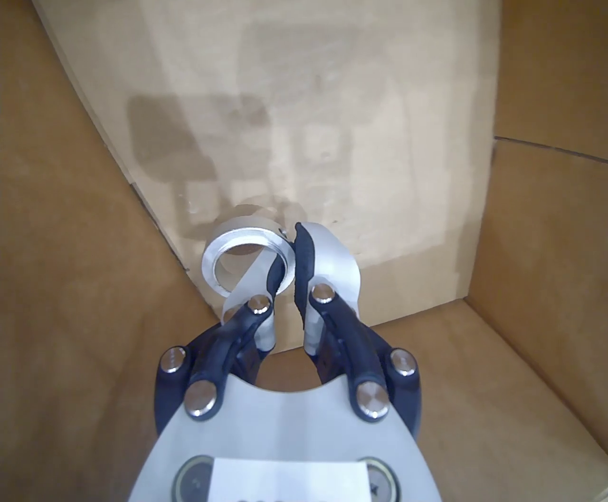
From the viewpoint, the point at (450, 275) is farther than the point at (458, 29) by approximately 3 inches.
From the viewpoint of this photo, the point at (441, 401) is 6 inches away.
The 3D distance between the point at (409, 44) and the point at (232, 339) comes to 6 inches.
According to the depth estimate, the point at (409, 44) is 4 inches from the camera.
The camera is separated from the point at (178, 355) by 3 inches.
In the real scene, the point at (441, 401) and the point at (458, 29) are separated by 9 inches, point to point.
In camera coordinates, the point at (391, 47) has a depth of 4 inches.
